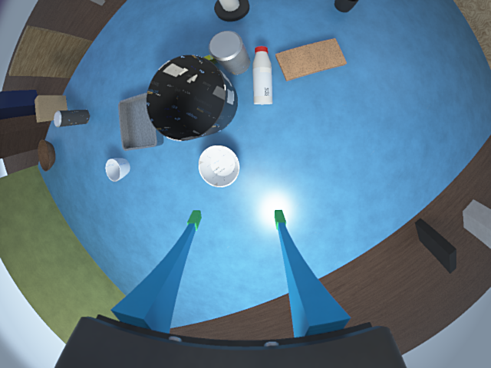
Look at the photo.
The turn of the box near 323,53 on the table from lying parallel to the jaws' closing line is 20 degrees.
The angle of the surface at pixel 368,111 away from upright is 90 degrees.
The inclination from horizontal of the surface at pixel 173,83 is 88 degrees.
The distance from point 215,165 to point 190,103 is 17.3 cm.
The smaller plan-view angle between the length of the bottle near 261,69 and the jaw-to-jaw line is 90 degrees.
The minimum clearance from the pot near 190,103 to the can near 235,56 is 1.0 cm.
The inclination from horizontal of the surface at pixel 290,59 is 0 degrees.
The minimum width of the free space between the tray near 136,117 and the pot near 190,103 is 5.2 cm.
